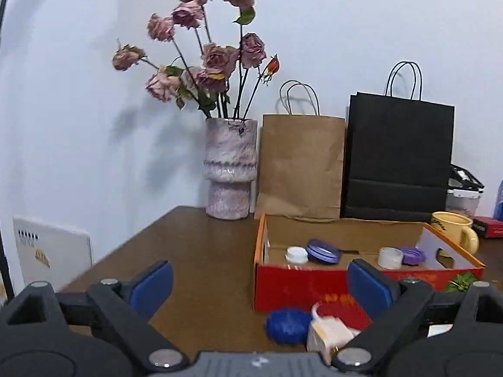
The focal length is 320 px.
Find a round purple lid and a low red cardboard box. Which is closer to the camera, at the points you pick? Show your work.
Round purple lid: pixel (323, 251), depth ≈ 54.2 cm
Low red cardboard box: pixel (298, 285), depth ≈ 37.6 cm
Comparison: 37.6 < 54.2
Answer: low red cardboard box
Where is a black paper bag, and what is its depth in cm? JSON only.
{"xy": [399, 156], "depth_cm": 69.1}
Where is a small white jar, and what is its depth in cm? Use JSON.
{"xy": [296, 254], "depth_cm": 54.7}
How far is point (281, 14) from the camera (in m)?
0.77
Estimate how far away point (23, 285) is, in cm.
107.2
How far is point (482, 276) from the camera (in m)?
0.49
